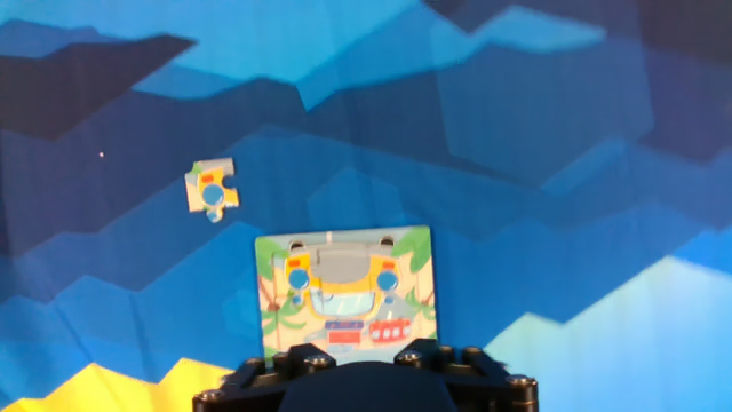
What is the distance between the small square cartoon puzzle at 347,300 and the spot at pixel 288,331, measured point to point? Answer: 2.3 inches.
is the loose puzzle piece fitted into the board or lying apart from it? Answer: it's lying apart from the board, on the patterned surface.
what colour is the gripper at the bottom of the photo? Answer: the gripper is black.
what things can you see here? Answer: there's a cartoon puzzle board, a loose puzzle piece and part of a black gripper, all over a colourful patterned surface.
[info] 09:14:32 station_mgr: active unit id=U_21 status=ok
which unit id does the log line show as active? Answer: the active unit id is U_21.
